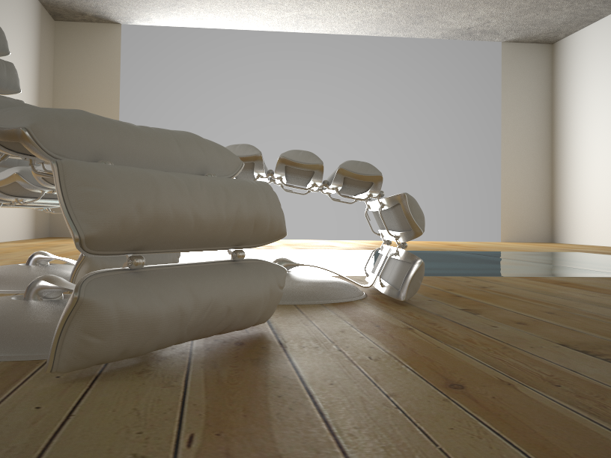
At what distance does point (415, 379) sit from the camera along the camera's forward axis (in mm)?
950

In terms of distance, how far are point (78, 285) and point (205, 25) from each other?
7.07 meters

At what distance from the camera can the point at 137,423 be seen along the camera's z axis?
0.72m

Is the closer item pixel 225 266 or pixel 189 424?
pixel 189 424

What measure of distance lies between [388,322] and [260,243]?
37 centimetres

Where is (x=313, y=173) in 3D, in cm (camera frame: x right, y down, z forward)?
(2, -15, 178)

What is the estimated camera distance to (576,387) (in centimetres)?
93

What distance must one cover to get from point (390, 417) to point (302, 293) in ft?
3.42

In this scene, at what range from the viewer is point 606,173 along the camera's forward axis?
23.2 feet

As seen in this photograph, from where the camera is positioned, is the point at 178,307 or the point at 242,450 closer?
the point at 242,450

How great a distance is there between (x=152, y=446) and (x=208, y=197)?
0.52 metres

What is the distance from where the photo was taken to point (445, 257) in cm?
426

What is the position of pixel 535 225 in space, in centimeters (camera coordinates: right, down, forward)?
(281, -4, 818)

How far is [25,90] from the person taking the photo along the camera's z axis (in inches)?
248

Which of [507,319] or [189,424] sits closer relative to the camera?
[189,424]

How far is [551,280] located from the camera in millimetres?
2677

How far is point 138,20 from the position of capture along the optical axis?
24.0ft

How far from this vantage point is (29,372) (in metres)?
0.95

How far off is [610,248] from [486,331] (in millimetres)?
5814

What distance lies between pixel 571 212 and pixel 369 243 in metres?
2.63

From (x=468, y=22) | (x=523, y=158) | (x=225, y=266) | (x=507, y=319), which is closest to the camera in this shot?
(x=225, y=266)

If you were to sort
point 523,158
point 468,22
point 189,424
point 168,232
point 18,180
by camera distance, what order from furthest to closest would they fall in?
1. point 523,158
2. point 468,22
3. point 18,180
4. point 168,232
5. point 189,424

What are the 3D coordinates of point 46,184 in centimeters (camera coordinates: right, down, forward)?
(-74, -13, 188)
